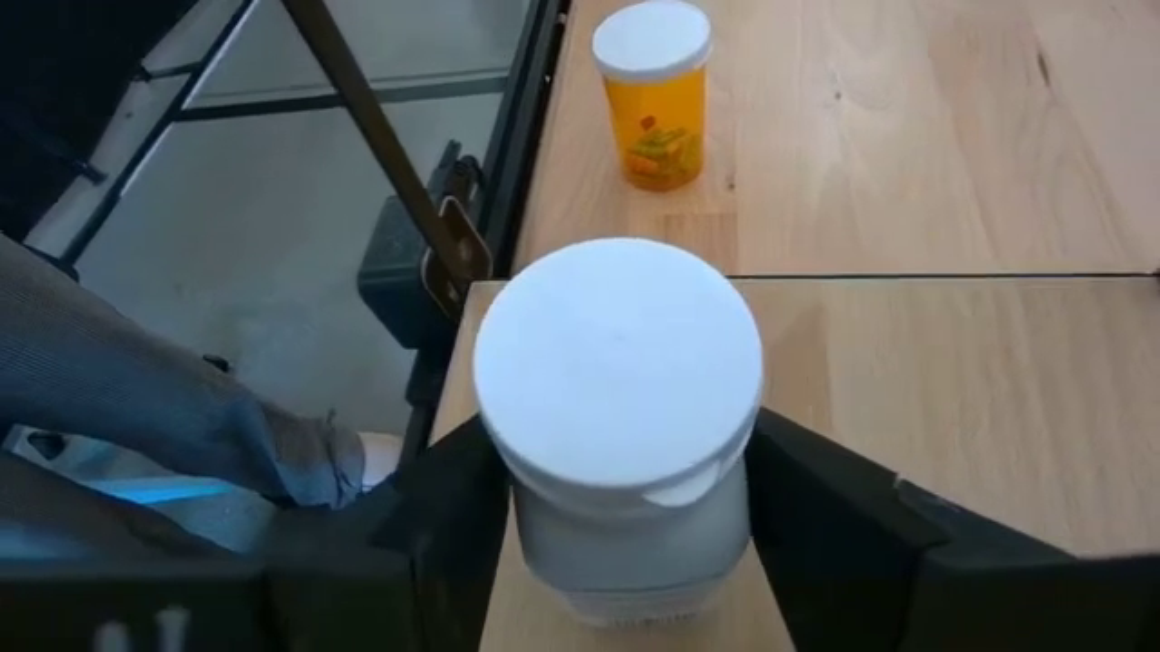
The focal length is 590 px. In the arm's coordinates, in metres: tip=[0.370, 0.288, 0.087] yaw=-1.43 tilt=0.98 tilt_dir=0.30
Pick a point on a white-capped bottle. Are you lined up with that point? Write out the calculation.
White-capped bottle: pixel (624, 426)
Where the gripper would land, going straight down: (635, 423)
Gap right in the picture: about 0.003 m
Gap up in the picture: about -0.016 m
Picture right, in the arm's axes = (cos(yaw), sin(yaw)) = (cos(-1.43), sin(-1.43)) = (0.140, -0.990)
Picture up, in the arm's axes = (-sin(yaw), cos(yaw)) = (0.990, 0.140)
Move = gap right * picture right + gap up * picture up = 0.003 * (0.140, -0.990) + (-0.016) * (0.990, 0.140) = (-0.015, -0.005) m
Target = tip + move = (0.370, 0.288) + (-0.015, -0.005) = (0.355, 0.283) m
Length of the move = sqrt((-0.015)^2 + (-0.005)^2) = 0.016 m
Lined up (within 0.02 m)? 0.016 < 0.02, so yes
